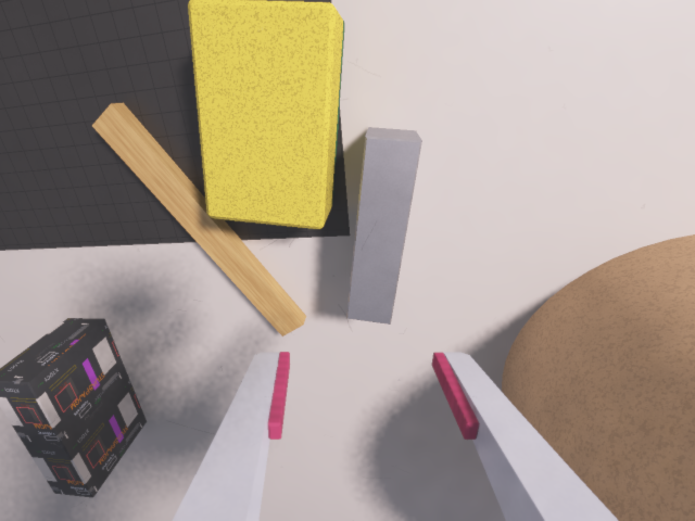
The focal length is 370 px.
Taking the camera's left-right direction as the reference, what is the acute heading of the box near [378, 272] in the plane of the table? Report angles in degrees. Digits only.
85
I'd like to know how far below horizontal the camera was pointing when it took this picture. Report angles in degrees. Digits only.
64
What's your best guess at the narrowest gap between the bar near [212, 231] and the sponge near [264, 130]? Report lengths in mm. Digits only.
16
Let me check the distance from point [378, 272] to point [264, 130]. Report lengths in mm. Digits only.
83
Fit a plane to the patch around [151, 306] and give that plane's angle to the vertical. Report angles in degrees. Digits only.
90
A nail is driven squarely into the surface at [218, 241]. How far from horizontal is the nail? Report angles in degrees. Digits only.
90
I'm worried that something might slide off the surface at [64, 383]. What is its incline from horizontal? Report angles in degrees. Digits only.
90
